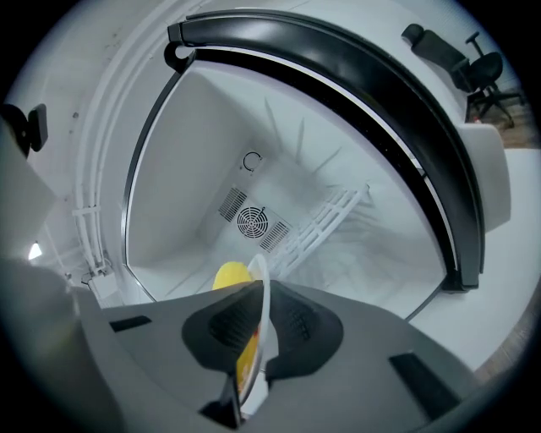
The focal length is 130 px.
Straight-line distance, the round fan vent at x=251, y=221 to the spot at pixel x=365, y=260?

approx. 0.287 m

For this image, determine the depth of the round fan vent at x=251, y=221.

approx. 0.324 m

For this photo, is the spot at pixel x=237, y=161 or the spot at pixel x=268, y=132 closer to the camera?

the spot at pixel x=268, y=132

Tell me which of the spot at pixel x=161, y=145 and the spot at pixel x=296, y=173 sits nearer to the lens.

the spot at pixel x=161, y=145

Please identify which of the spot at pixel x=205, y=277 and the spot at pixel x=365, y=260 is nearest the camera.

the spot at pixel x=365, y=260

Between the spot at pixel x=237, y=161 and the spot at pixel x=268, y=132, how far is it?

approx. 0.141 m

